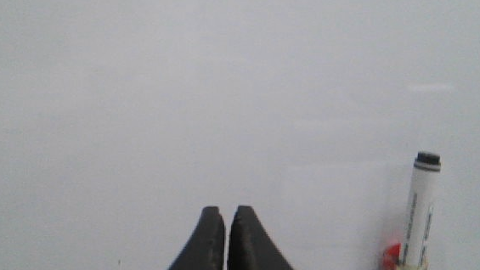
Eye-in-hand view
How far must you still advance to be level with the white marker at pixel column 412, row 259? Tell me briefly.
Roughly 11.7 centimetres ahead of the tips.
Based on this wrist cam shot, is the white marker at pixel column 412, row 259 left of where the TCP is now?
Nope
From the end effector's own viewpoint, up or down to point at the white marker at pixel column 412, row 259? Tell me briefly.
Should be down.
